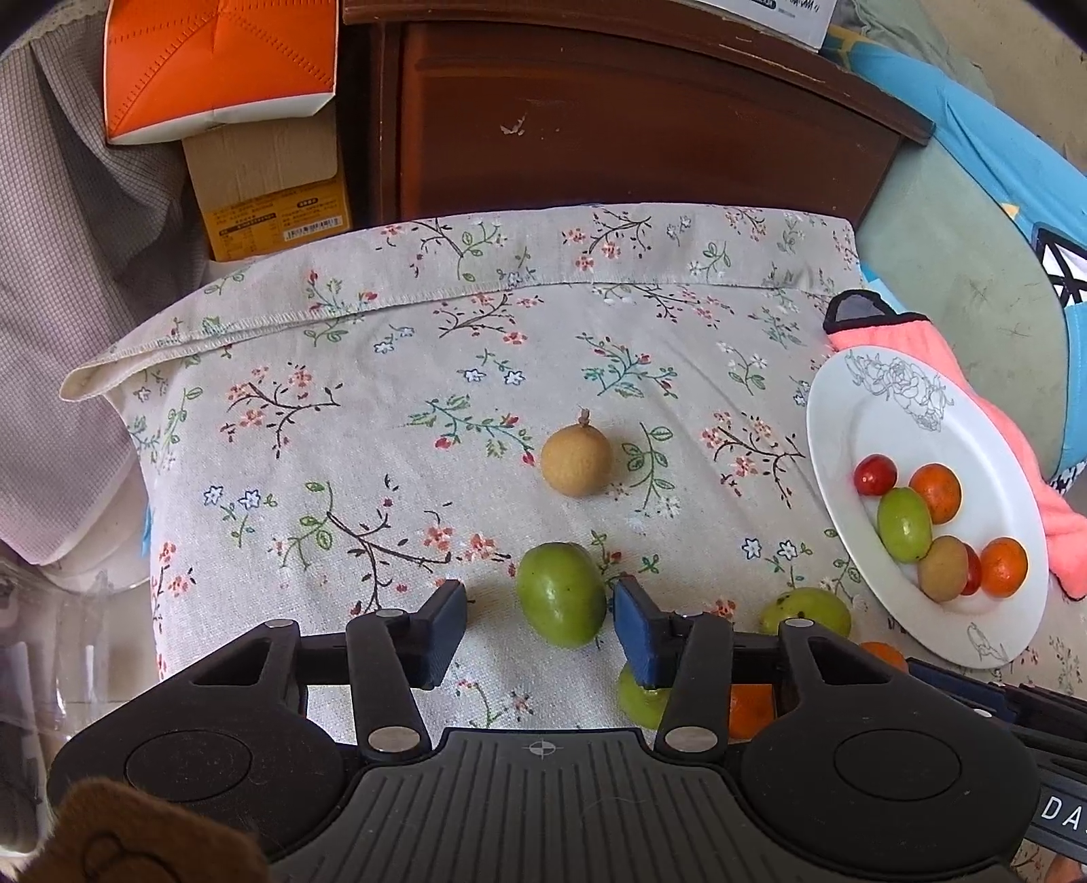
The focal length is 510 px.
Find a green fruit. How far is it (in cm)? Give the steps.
Location: (560, 583)
Edges: (546, 543), (580, 646)
Size in pixels = sqrt((580 - 546)^2 + (646 - 543)^2) = 108 px
Actual size: about 3.4 cm
Depth = focal length * actual size / size in pixels = 510 * 3.4 / 108 = 16.1 cm
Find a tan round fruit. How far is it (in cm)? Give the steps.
Location: (575, 458)
Edges: (549, 485), (606, 437)
Size in pixels = sqrt((606 - 549)^2 + (485 - 437)^2) = 75 px
Actual size: about 2.7 cm
Depth = focal length * actual size / size in pixels = 510 * 2.7 / 75 = 18.4 cm
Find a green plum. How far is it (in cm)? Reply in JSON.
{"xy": [816, 605], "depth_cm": 16.0}
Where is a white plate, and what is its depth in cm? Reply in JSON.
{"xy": [874, 400], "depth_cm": 24.9}
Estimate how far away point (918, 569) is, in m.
0.187
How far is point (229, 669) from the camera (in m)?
0.075
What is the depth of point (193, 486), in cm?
17.2
